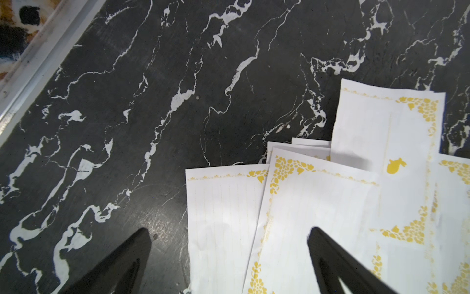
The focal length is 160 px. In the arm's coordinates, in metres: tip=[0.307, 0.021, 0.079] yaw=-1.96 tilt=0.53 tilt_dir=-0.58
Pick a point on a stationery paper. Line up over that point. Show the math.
Stationery paper: at (224, 190)
Spot straight below the gripper: (222, 202)
Offset right in the image ≈ 0.001 m
Offset up in the image ≈ 0.010 m
Image right, in the arm's axes = (cos(yaw), sin(yaw)) = (cos(-1.96), sin(-1.96)) = (-0.379, -0.925)
Image up, in the arm's axes = (-sin(yaw), cos(yaw)) = (0.925, -0.379)
Move = offset right · image right + offset up · image up = 0.001 · (-0.379, -0.925) + 0.010 · (0.925, -0.379) = (0.009, -0.005) m
Target = tip + move = (0.307, 0.021) + (0.009, -0.005) = (0.316, 0.016) m
Length of the move = √(0.009² + (-0.005)²) = 0.010 m
Already lined up (within 0.02 m)? 0.010 < 0.02, so yes
